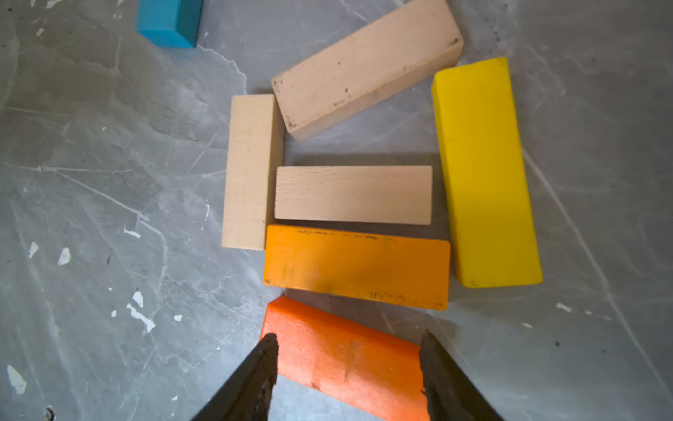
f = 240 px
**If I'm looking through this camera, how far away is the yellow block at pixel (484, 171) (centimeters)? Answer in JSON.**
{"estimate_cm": 10.3}

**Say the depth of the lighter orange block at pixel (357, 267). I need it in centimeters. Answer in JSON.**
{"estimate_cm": 11.4}

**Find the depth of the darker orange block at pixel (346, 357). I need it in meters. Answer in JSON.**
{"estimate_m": 0.108}

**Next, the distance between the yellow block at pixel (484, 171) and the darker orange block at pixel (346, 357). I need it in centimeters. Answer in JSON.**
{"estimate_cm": 9.9}

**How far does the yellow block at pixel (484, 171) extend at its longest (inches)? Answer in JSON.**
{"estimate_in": 3.6}

